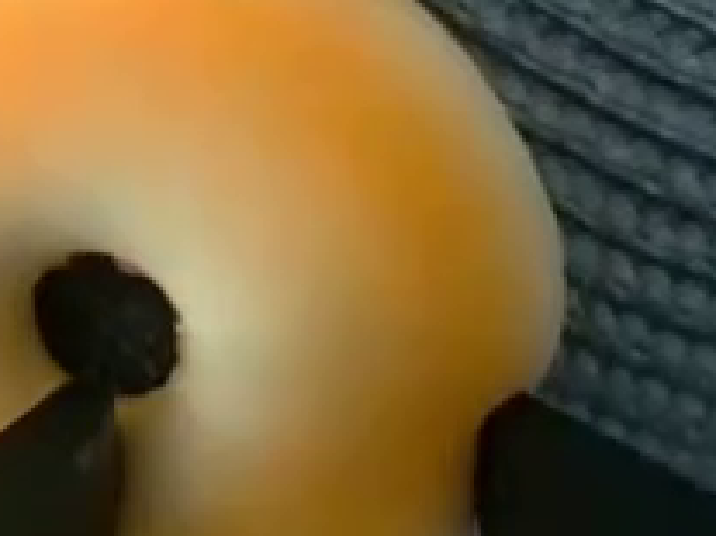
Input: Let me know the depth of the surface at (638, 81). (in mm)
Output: 118 mm, roughly.
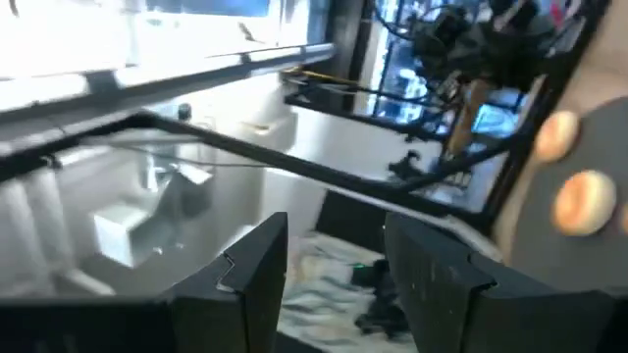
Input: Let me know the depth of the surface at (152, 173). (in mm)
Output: 2702 mm, roughly.
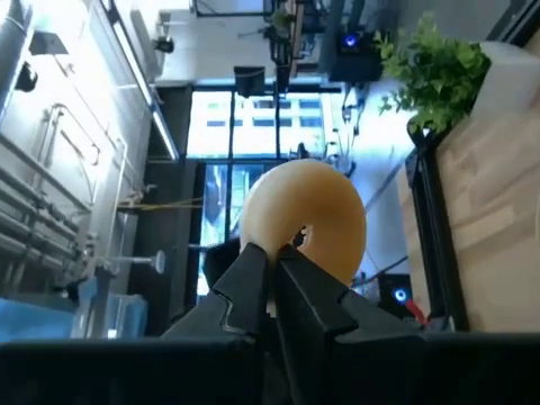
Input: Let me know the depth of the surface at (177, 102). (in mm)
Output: 5006 mm, roughly.
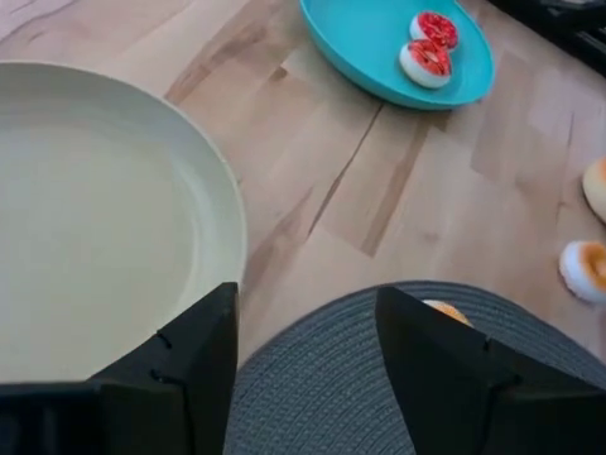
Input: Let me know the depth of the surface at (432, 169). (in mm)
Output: 338 mm, roughly.
